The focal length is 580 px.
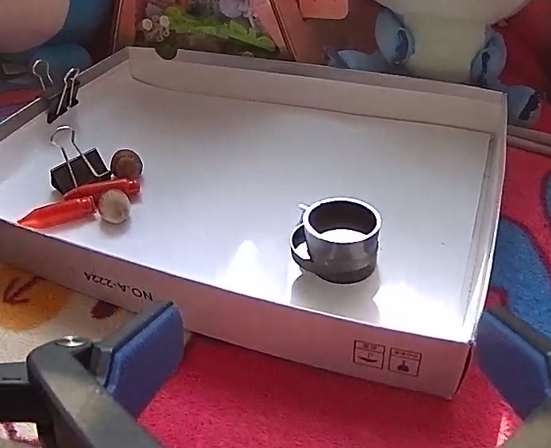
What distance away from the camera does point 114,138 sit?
1.298ft

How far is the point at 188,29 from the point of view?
453 mm

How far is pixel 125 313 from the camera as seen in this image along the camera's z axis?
268 mm

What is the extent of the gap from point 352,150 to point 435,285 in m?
0.128

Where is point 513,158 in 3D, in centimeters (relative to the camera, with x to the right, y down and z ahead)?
(15.4, -4.1, 36.1)

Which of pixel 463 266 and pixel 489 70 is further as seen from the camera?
pixel 489 70

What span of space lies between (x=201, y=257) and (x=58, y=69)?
0.907 ft

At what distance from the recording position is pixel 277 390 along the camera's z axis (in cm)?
23.4

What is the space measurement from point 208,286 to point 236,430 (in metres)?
0.058

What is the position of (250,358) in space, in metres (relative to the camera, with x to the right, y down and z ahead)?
(-0.011, 0.057, 0.248)

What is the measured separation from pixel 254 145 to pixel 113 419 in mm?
319

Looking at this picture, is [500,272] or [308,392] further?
[500,272]

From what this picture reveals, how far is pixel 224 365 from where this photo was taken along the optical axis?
0.245 m

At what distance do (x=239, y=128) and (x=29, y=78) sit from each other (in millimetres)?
235

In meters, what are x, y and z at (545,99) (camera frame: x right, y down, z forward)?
(0.215, -0.097, 0.429)

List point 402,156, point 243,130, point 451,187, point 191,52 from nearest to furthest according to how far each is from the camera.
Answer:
point 451,187
point 402,156
point 243,130
point 191,52

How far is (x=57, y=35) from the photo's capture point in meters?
0.466

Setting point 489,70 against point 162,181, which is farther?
point 489,70

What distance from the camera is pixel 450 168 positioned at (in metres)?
0.350

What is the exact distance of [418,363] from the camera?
0.708ft

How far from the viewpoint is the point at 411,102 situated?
390 millimetres

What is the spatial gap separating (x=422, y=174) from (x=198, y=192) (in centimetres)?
13.4

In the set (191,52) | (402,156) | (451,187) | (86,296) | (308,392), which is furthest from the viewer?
(191,52)
